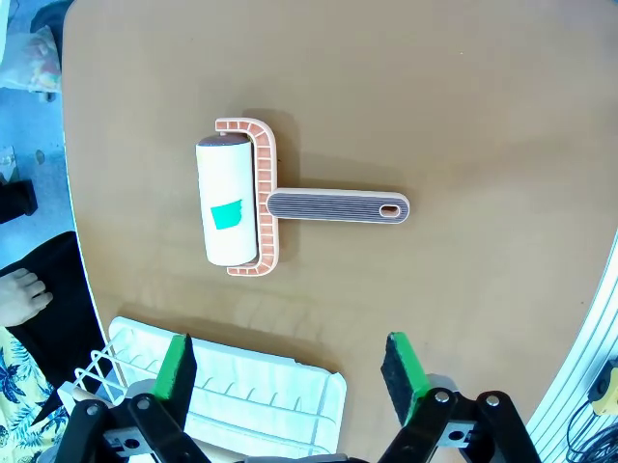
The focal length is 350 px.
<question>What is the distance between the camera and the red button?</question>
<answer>This image doesn't seem to have a red button in it.</answer>
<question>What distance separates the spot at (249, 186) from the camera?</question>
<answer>Close to 25.5cm.</answer>
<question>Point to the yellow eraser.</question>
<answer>No yellow eraser in view, so I can't say.</answer>
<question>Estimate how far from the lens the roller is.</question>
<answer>Roughly 25.5cm.</answer>
